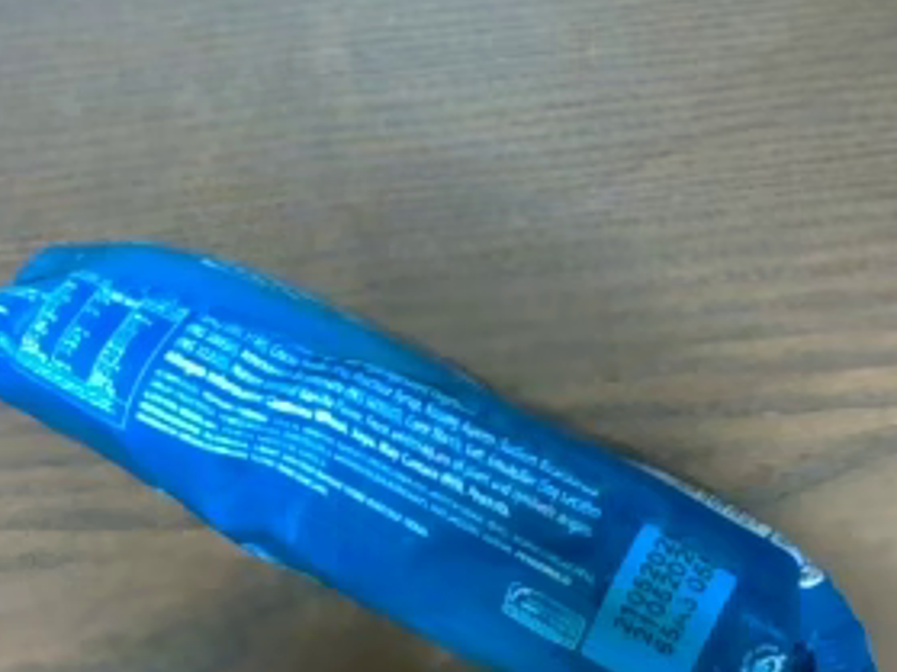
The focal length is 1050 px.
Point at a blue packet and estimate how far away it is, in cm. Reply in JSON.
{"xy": [577, 570], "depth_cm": 16.6}
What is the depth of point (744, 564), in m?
0.163
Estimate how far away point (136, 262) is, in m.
0.192
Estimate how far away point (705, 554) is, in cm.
16.3
